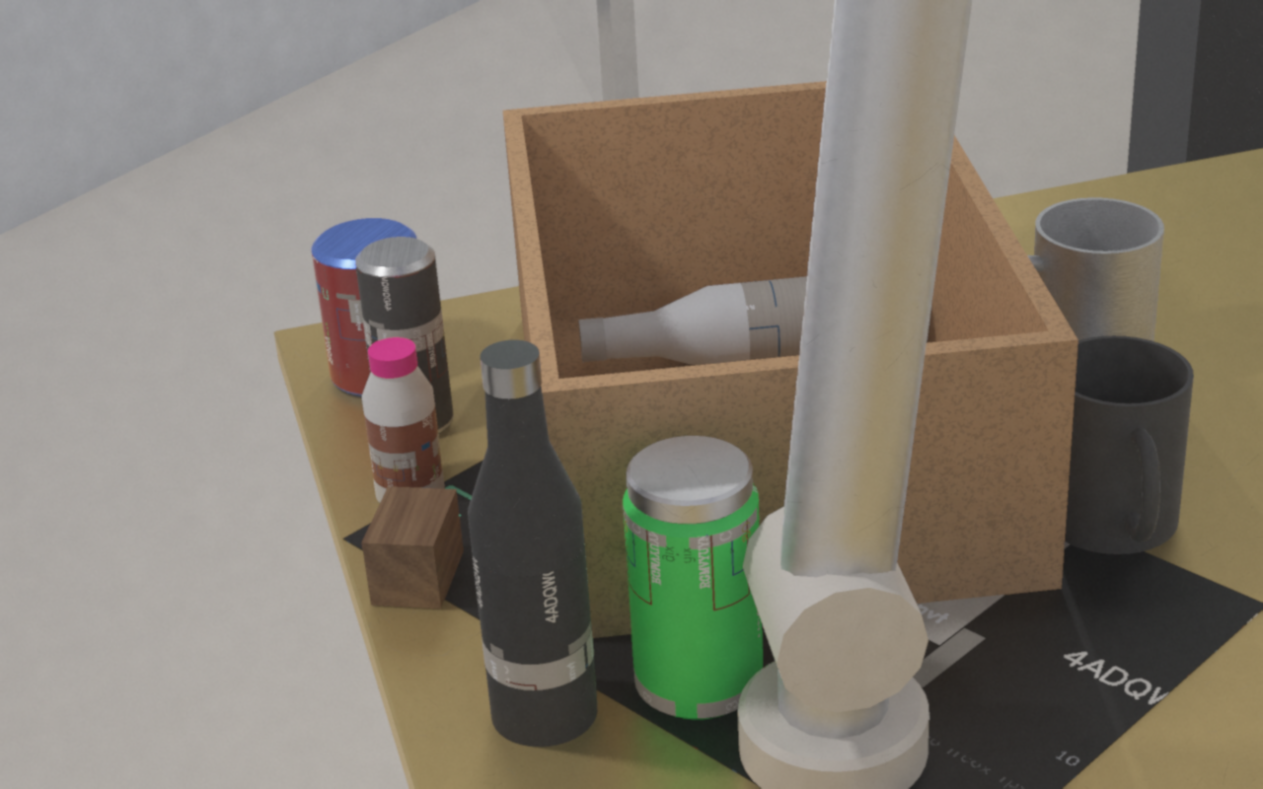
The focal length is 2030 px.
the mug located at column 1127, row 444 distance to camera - 1.20 m
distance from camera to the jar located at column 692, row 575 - 1.07 m
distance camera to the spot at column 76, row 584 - 2.80 m
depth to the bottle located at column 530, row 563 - 1.05 m
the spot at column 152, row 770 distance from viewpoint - 2.46 m
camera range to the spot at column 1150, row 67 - 3.43 m
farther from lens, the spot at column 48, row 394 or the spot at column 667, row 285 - the spot at column 48, row 394
